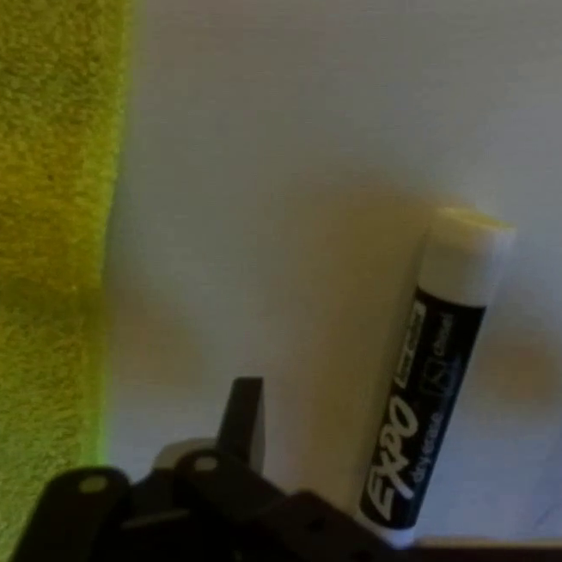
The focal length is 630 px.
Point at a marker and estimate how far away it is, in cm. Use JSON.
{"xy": [470, 241], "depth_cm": 14.7}
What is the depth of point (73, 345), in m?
0.166
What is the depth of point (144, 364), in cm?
17.2
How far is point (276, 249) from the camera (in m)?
0.159
